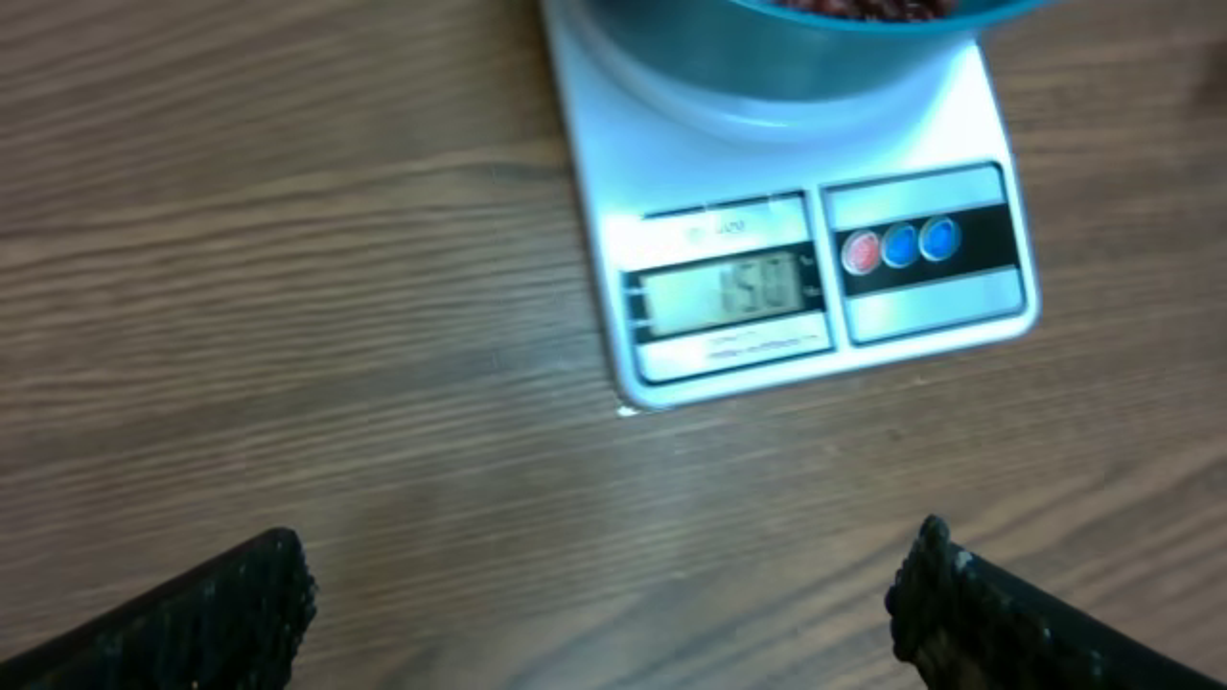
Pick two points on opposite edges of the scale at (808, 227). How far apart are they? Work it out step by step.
Real span ≈ 15.3 cm
Edges: (585, 208), (1003, 127)
Span in pixels = √((1003 - 585)² + (208 - 127)²) = 426 px
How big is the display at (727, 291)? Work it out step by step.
Real span ≈ 5.3 cm
Edges: (646, 308), (798, 278)
Span in pixels = √((798 - 646)² + (308 - 278)²) = 155 px
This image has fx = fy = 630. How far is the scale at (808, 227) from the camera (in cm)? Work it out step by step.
Distance = focal length × real span / span in pixels = 630 × 15.3 / 426 = 22.6 cm
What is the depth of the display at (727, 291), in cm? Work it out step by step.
Distance = focal length × real span / span in pixels = 630 × 5.3 / 155 = 21.5 cm
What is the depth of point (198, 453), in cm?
20.1
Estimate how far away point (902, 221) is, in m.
0.214
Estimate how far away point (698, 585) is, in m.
0.209
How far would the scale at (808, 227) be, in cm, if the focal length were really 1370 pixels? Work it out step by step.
Distance = focal length × real span / span in pixels = 1370 × 15.3 / 426 = 49.2 cm
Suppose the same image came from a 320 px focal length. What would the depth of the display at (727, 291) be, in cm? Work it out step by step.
Distance = focal length × real span / span in pixels = 320 × 5.3 / 155 = 10.9 cm
